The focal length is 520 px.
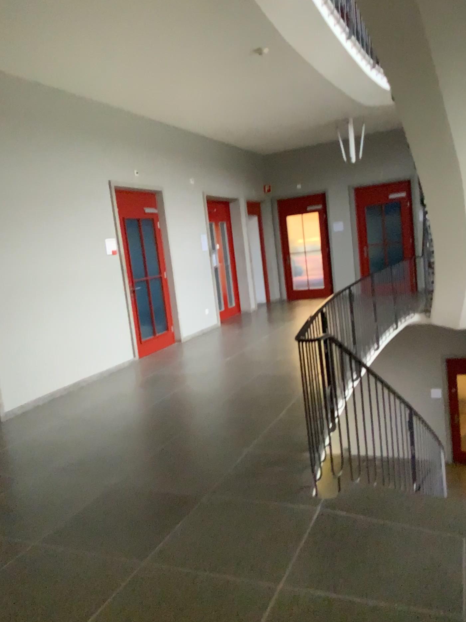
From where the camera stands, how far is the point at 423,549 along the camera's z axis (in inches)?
92.9

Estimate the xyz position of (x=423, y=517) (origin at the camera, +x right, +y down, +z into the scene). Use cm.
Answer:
(95, 103, 262)

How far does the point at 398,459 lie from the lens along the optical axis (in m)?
4.09

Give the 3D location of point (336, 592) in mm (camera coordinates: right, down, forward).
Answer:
(419, 1137, 2134)

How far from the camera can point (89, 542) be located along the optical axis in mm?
2706

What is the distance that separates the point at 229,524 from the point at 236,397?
7.46ft

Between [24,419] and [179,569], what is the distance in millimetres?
3137

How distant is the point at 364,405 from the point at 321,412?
0.29 meters

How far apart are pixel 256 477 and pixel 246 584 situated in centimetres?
107

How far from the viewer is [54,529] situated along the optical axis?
9.45 feet

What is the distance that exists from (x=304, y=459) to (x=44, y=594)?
1776 mm

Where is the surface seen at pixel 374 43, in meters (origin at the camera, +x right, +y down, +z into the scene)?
(0.96, -1.82, 3.56)

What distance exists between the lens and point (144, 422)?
4.57 m

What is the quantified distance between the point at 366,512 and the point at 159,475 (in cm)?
139

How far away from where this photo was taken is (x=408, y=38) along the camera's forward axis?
11.2 feet

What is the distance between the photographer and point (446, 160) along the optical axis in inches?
170

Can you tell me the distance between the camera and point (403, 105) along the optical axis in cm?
407

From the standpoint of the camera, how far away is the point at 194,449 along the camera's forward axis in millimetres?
3847
